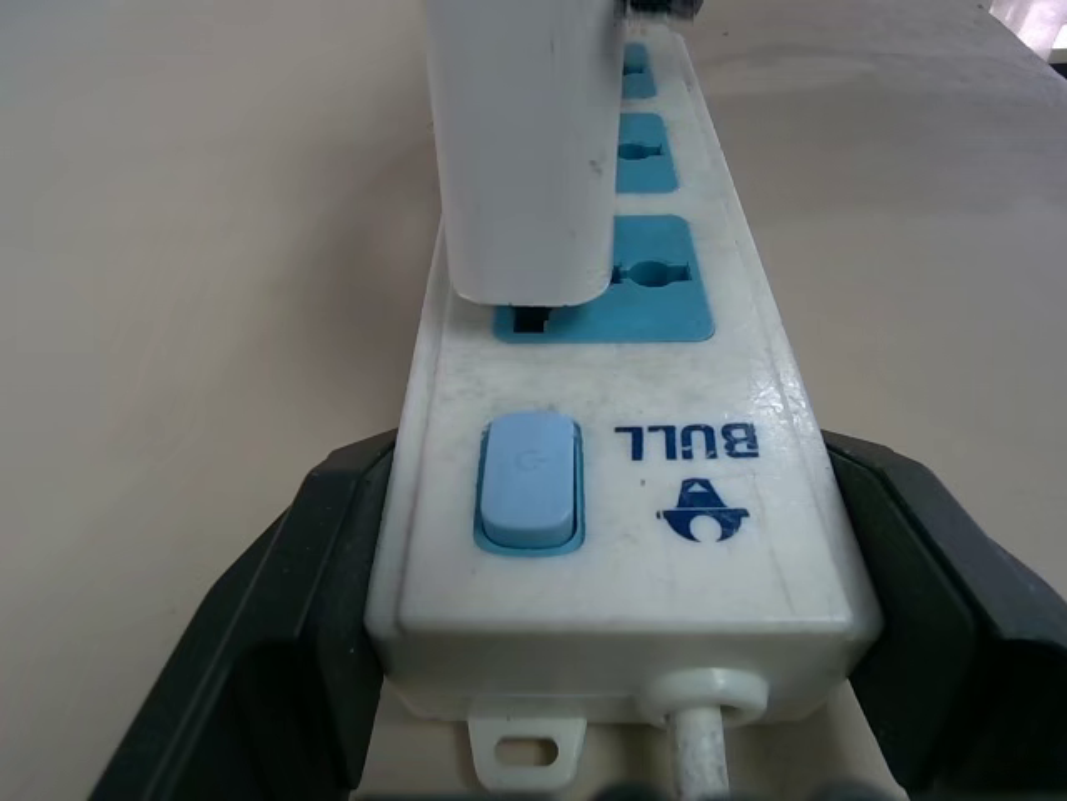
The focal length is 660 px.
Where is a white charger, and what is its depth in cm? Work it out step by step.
Pixel: (520, 152)
Endpoints: (437, 153), (616, 153)
Span in the image = 616 - 437 = 179 px
Physical span: about 2.2 cm
Distance = focal length * physical span / span in the image = 660 * 2.2 / 179 = 8.1 cm
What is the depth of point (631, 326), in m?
0.098
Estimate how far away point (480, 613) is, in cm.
7.0
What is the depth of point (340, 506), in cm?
7.4
